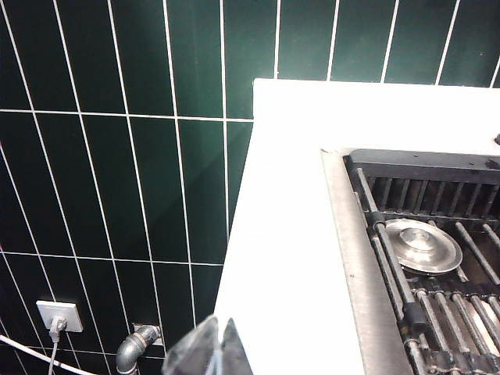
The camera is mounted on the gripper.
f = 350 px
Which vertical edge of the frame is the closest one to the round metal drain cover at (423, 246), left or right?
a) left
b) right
b
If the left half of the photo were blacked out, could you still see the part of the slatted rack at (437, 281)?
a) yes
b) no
a
